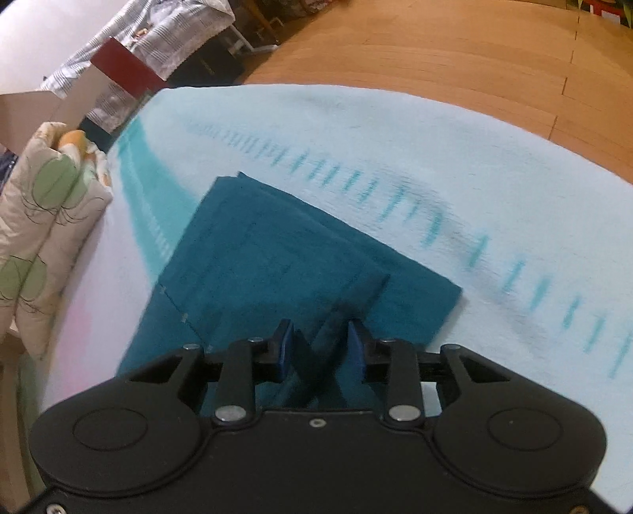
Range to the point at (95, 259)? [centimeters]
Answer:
approx. 45.4 centimeters
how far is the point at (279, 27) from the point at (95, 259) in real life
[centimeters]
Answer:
approx. 164.5 centimeters
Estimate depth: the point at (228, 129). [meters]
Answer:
approx. 0.350 meters
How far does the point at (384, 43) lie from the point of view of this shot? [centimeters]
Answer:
approx. 83.3 centimeters
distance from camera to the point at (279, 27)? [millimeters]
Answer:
approx. 1316 millimeters
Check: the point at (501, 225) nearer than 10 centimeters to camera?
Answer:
no
